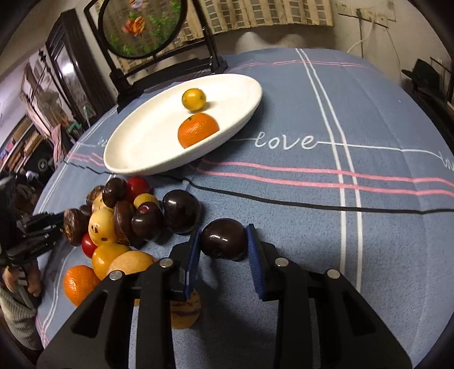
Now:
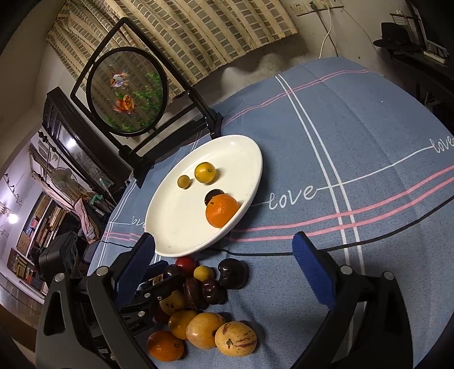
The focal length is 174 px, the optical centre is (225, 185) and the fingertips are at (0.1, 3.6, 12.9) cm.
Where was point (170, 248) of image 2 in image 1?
[124, 168]
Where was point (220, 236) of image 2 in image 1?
[184, 158]
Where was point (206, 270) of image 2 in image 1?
[149, 197]
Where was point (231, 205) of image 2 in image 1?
[211, 124]
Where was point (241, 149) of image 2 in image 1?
[239, 86]
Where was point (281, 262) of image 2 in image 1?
[256, 210]
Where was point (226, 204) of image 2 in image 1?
[206, 122]
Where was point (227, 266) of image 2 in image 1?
[177, 198]
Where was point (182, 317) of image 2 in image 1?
[108, 251]
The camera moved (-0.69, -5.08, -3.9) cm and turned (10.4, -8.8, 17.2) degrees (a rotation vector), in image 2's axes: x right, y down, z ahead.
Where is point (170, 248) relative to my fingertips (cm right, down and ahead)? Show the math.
In image 1: (124, 168)
Lens distortion: too large to triangulate
Depth ≈ 25.3 cm
Right of the camera ≈ -8.6 cm
Down from the camera ≈ 10.0 cm
From the fingertips = (right, down, depth) - fingertips = (-8.6, 10.0, 25.3) - (0.1, 3.6, 12.9) = (-8.7, 6.4, 12.4) cm
Is that point where the fingertips would close? no
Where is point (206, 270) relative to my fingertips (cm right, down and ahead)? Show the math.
In image 1: (149, 197)
Lens distortion: too large to triangulate
Depth ≈ 19.1 cm
Right of the camera ≈ -2.2 cm
Down from the camera ≈ 10.2 cm
From the fingertips = (right, down, depth) - fingertips = (-2.2, 10.2, 19.1) - (0.1, 3.6, 12.9) = (-2.3, 6.6, 6.2) cm
Is that point where the fingertips would close? no
